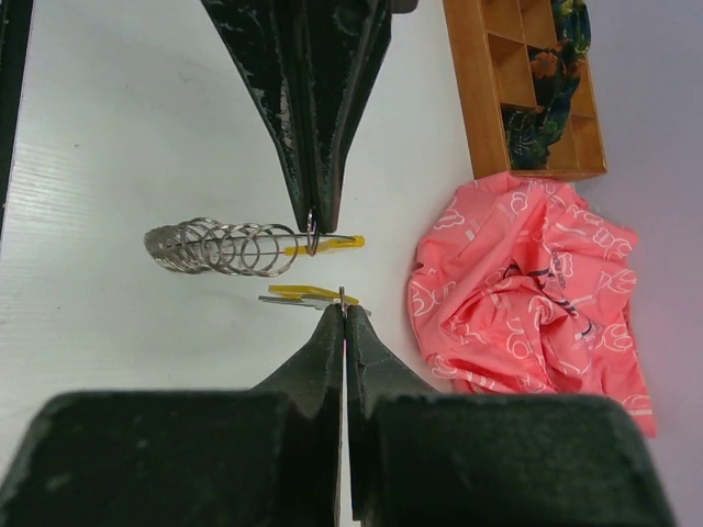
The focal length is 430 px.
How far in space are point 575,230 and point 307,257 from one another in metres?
0.393

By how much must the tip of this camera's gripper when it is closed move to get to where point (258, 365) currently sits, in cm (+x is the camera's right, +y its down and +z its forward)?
(-7.3, 6.4, 19.7)

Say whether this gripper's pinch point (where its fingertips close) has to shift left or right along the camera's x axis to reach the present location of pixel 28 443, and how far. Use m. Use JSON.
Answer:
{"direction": "left", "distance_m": 0.023}

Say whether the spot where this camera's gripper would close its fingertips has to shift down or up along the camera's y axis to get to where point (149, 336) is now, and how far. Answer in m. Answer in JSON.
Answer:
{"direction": "down", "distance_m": 0.034}

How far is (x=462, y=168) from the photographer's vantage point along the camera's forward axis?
51.9 centimetres

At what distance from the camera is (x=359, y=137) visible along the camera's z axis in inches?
16.97

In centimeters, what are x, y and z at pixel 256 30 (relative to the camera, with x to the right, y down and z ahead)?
(-2.3, -5.6, 10.2)

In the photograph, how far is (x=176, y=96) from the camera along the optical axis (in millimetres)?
330

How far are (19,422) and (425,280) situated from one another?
33.9 centimetres

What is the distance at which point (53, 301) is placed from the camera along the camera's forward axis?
0.894ft

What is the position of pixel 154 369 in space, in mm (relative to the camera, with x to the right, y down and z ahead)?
(-139, 74, 302)

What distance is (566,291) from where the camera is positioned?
1.834 ft

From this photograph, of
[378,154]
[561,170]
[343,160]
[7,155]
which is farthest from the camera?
[561,170]

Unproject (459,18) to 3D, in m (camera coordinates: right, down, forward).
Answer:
(0.131, -0.298, 0.512)

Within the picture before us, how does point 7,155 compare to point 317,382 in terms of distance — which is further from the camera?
point 7,155

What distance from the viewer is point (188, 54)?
0.339 metres

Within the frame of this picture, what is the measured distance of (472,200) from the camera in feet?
1.491

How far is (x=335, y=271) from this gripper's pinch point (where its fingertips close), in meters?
0.249

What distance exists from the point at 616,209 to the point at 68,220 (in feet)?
2.271

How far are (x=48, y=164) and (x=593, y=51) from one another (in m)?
0.766

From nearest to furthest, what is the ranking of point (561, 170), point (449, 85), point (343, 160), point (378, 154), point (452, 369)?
point (343, 160)
point (452, 369)
point (378, 154)
point (449, 85)
point (561, 170)

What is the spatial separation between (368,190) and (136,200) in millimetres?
214

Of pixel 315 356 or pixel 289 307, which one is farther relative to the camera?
pixel 289 307

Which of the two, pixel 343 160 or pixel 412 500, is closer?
pixel 412 500

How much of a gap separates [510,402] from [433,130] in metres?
0.497

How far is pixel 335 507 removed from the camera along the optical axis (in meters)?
0.076

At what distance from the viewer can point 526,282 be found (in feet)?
1.677
